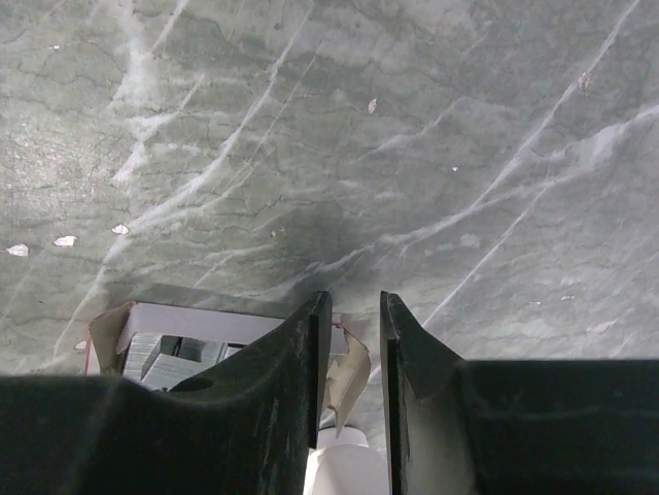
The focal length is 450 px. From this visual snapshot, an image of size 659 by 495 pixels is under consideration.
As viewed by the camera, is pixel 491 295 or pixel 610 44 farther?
pixel 491 295

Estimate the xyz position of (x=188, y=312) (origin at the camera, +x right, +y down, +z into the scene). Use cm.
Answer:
(-4.3, 2.0, 14.2)

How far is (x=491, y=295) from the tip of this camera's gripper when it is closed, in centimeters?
6.1

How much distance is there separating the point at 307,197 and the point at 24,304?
8.2cm

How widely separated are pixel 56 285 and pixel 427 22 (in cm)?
12.1

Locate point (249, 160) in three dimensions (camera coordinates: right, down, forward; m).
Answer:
(-0.021, -0.023, 0.120)

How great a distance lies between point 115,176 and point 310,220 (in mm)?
52

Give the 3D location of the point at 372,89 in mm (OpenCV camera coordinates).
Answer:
(11, -41, 116)

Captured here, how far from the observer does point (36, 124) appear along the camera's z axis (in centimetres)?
10.5

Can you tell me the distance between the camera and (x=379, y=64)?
0.113 meters

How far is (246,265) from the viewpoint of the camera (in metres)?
0.138

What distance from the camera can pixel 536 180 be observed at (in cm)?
14.6

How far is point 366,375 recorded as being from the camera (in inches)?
6.57

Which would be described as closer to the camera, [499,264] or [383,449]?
[499,264]

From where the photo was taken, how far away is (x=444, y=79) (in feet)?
0.391

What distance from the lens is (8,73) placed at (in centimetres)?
9.8

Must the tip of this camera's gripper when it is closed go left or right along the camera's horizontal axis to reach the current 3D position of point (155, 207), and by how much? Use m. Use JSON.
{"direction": "left", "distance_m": 0.054}

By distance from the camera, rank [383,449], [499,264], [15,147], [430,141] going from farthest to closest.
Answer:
1. [383,449]
2. [499,264]
3. [430,141]
4. [15,147]

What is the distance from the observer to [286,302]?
5.92 inches

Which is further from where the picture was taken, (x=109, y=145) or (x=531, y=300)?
(x=531, y=300)

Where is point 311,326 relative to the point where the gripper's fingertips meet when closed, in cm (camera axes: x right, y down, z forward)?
(-1.3, 0.3, -2.8)

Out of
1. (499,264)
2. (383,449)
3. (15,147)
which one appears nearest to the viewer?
(15,147)

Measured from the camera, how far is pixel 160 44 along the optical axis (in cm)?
10.1

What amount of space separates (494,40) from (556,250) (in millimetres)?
88

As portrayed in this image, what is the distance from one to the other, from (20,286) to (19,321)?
1.2cm

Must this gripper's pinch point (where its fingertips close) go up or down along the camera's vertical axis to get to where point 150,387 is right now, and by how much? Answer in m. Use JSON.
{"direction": "down", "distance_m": 0.026}

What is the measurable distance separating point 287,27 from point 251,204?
0.047m
